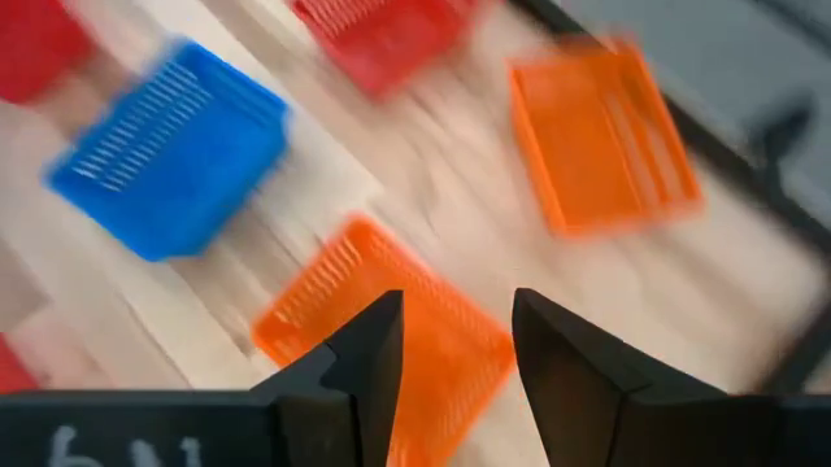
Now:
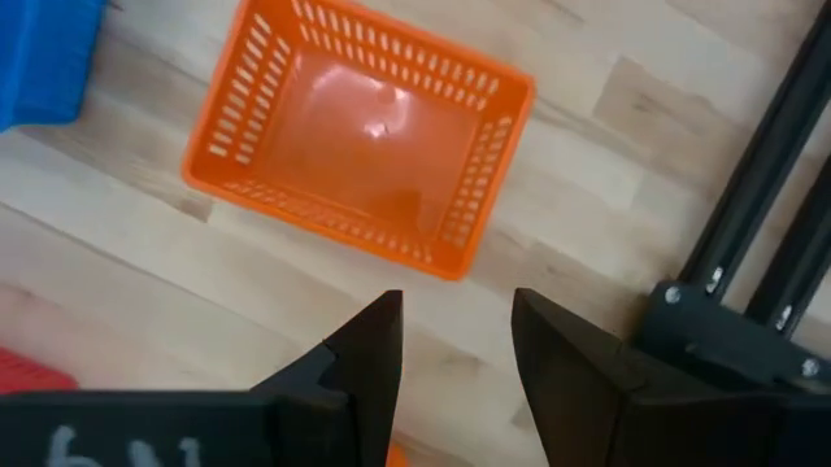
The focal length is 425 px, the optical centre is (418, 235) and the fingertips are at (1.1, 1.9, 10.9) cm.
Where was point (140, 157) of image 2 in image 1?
[229, 296]
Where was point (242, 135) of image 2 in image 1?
[304, 307]
